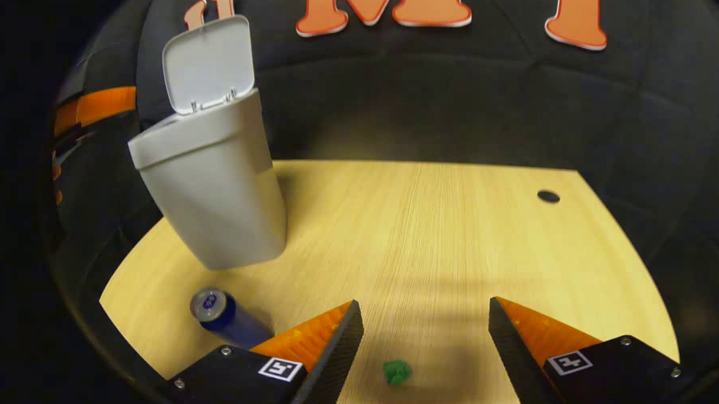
Give me the depth of the wooden table @ <463, 237>. Roughly is fine. The wooden table @ <463, 237> has a depth from the camera of 34 centimetres.
I'd like to know which is nearer the camera: point <492, 351> or point <548, 261>. In the comparison between point <492, 351> and point <548, 261>, the closer to the camera is point <492, 351>.
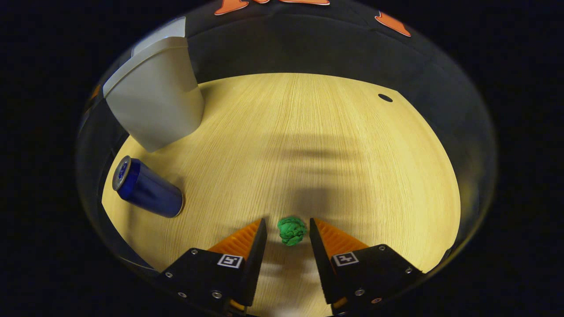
Give me the depth of the desk @ <308, 145>. Roughly is fine. The desk @ <308, 145> has a depth from the camera of 20 centimetres.
I'd like to know which is nearer the camera: point <228, 232> or point <320, 171>. In the comparison between point <228, 232> and point <320, 171>, the closer to the camera is point <228, 232>.
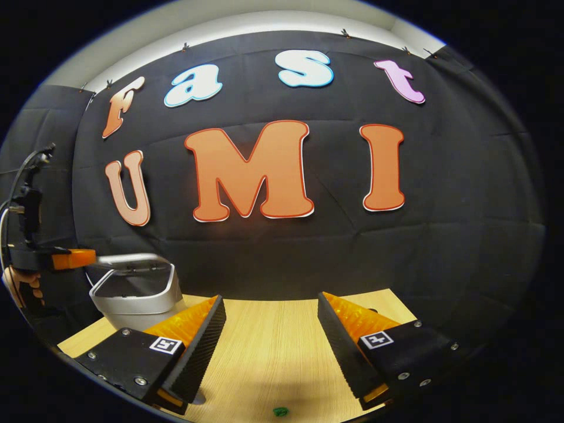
Give me the depth of the table @ <269, 346>. Roughly is fine. The table @ <269, 346> has a depth from the camera of 38 centimetres.
I'd like to know which is nearer the camera: point <298, 84> or point <357, 267>. In the comparison between point <298, 84> and point <357, 267>, the closer to the camera is point <298, 84>.
